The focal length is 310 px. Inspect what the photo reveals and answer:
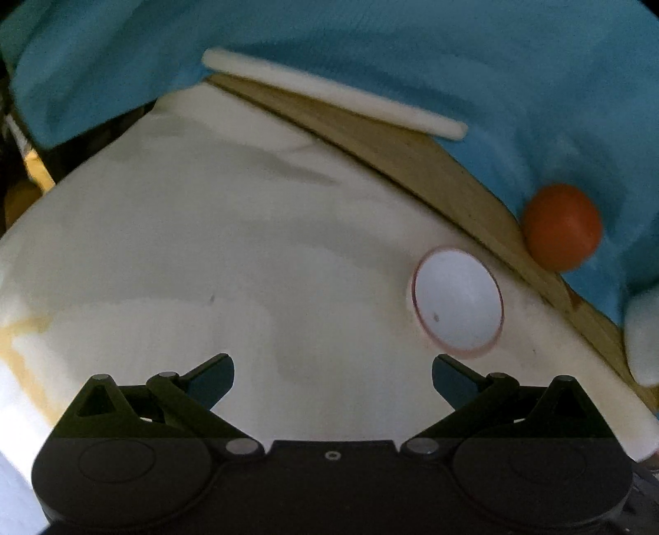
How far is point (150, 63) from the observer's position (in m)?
0.163

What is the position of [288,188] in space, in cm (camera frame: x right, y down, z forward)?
(-3.5, -7.9, 24.1)

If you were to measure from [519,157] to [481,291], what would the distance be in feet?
0.396

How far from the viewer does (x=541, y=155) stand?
0.189m

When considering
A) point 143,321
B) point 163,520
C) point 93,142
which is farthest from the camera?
point 93,142

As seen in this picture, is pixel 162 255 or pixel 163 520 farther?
pixel 162 255

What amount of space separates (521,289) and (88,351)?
1.184 feet

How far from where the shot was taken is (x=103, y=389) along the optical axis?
76 mm

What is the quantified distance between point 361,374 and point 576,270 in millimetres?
213

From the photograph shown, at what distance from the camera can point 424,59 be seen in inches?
7.12

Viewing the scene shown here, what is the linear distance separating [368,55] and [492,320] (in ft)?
0.777

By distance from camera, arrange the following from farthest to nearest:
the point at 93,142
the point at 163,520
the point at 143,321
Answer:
the point at 93,142, the point at 143,321, the point at 163,520

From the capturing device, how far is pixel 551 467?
0.042 metres

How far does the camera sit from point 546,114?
164 mm

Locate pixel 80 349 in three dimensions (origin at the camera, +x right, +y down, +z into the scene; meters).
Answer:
(-0.170, 0.044, 0.153)

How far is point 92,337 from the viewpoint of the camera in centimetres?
16.0

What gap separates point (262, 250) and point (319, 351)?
0.270 feet

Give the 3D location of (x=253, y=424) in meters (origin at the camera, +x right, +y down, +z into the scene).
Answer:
(-0.049, 0.088, 0.174)

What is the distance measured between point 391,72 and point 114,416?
270 mm

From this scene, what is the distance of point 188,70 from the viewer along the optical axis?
19.3 cm

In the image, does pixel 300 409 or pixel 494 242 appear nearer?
pixel 300 409

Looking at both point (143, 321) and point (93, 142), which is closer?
point (143, 321)

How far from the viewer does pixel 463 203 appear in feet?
0.685
